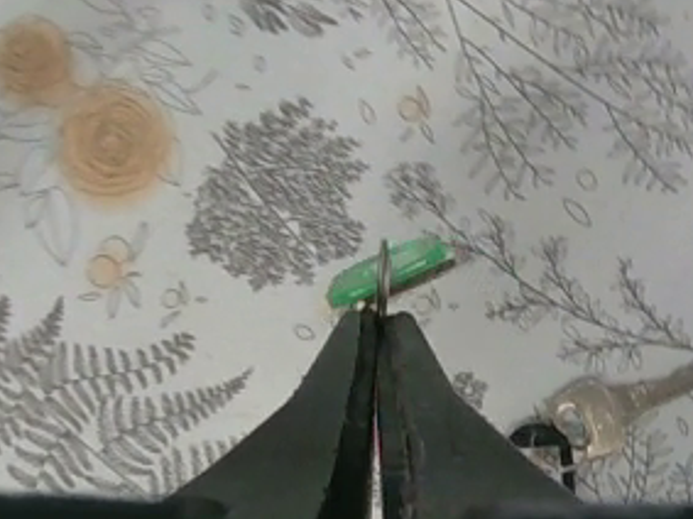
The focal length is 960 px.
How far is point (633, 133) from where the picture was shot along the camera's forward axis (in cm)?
30.8

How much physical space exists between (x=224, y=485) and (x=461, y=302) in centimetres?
23.1

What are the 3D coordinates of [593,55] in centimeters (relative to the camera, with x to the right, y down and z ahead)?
(8.2, -6.7, 31.0)

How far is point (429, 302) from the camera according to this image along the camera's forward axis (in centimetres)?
31.0

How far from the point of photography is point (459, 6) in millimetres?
314

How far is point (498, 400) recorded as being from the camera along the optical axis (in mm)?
307

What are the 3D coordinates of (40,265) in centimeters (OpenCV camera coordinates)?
(-10.1, 0.2, 32.2)

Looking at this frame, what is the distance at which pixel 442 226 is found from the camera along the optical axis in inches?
12.26

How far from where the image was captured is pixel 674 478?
0.989ft

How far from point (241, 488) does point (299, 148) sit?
0.791ft

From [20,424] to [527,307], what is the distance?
0.555 ft

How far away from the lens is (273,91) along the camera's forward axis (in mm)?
318

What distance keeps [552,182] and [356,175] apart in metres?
0.064

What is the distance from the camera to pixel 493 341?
0.308m

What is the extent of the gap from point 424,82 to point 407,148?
2.3 centimetres

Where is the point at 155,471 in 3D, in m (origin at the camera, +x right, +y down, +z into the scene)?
(-0.061, 0.068, 0.315)

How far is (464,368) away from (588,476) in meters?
0.052

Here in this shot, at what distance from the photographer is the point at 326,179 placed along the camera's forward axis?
31.5 cm
